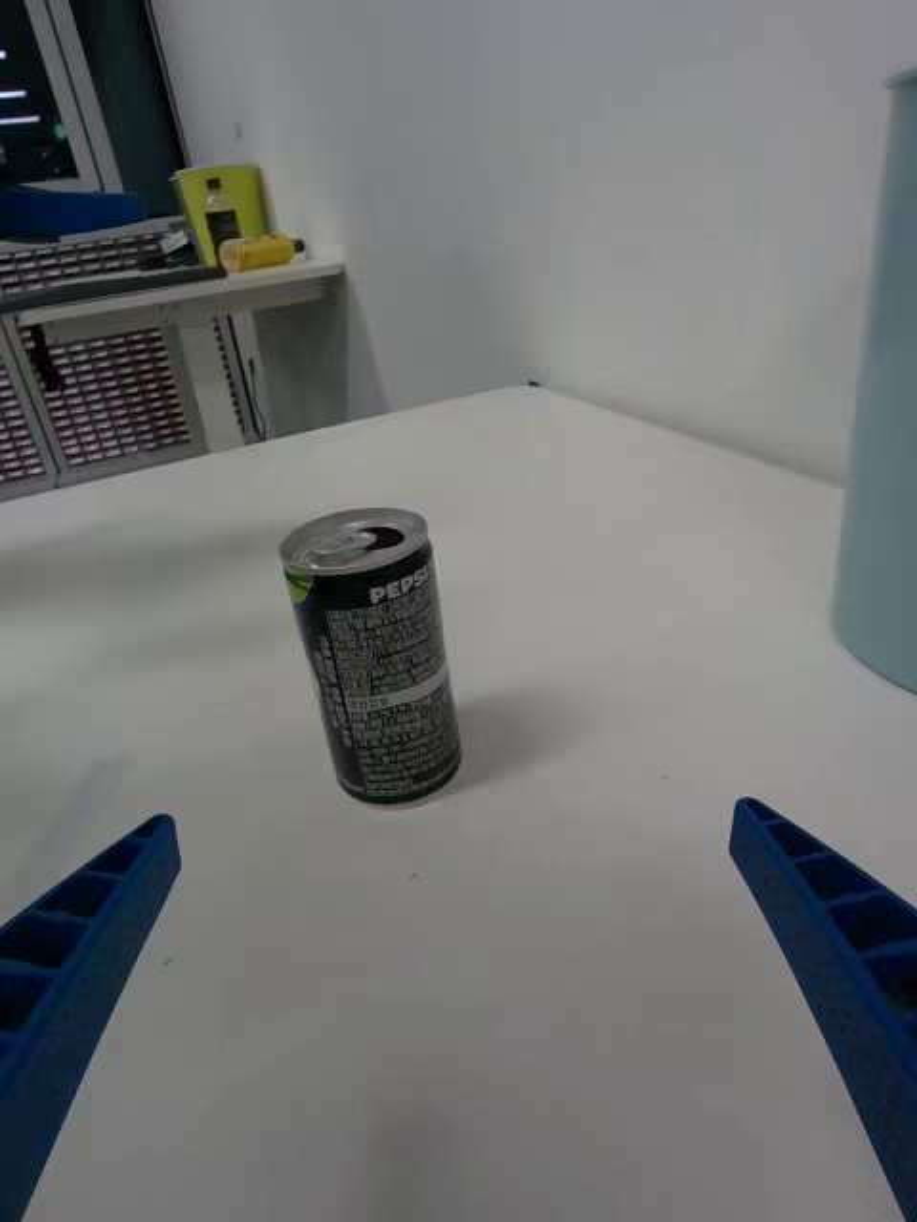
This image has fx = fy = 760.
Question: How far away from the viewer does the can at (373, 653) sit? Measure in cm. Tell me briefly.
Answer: The can at (373, 653) has a depth from the camera of 25.7cm.

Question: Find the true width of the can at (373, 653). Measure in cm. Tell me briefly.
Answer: To fit around the can at (373, 653), the fingers should spread 4.9cm.

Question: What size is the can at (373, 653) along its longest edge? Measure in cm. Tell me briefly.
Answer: At full length, the can at (373, 653) measures close to 11.3cm.

